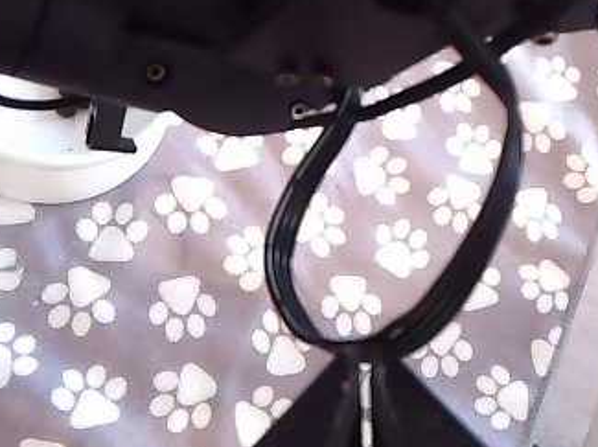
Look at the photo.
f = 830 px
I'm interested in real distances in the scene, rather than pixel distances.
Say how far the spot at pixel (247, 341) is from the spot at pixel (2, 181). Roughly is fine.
141 mm
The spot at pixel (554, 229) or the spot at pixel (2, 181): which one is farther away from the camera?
the spot at pixel (554, 229)
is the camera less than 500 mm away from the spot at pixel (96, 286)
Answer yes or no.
yes
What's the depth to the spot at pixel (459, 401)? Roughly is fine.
443 mm
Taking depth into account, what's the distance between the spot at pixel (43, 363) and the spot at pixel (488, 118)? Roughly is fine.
277 mm
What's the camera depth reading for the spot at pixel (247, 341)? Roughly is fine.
425 mm
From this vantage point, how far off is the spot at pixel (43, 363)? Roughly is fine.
398 mm
